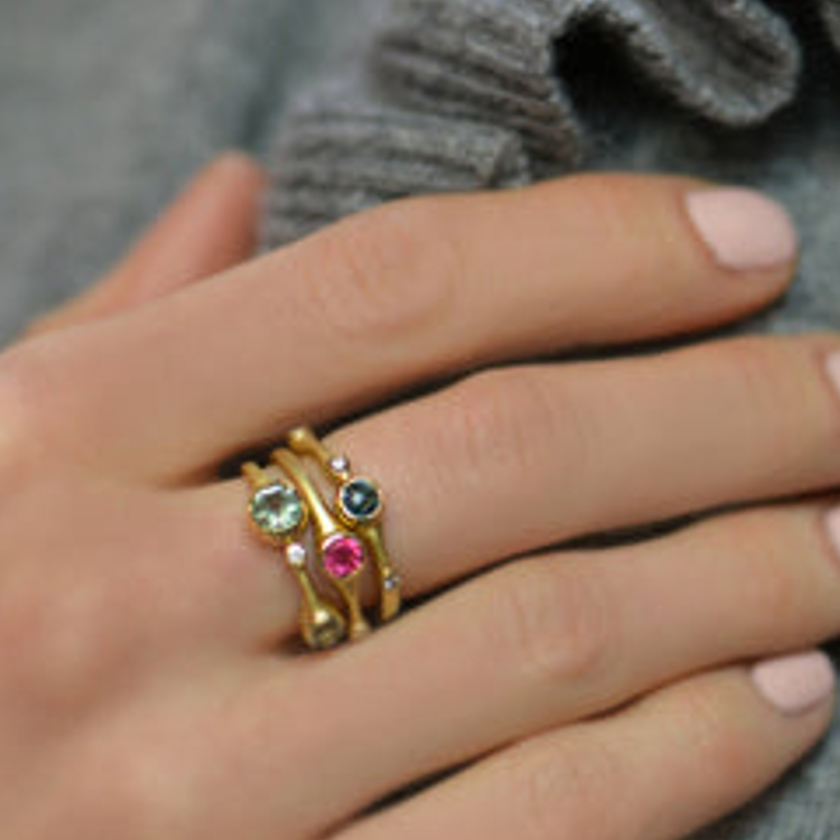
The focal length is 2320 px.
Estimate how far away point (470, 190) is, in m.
0.240
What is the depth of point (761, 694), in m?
0.233
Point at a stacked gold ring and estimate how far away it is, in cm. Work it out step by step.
Pixel: (330, 537)
Opposite edges: (288, 432), (362, 635)
Apparent size = sqrt((362 - 288)^2 + (635 - 432)^2) = 216 px
Physical size ≈ 2.1 cm
Distance = focal length * physical size / apparent size = 2320 * 2.1 / 216 = 22.6 cm
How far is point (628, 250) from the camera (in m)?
0.234
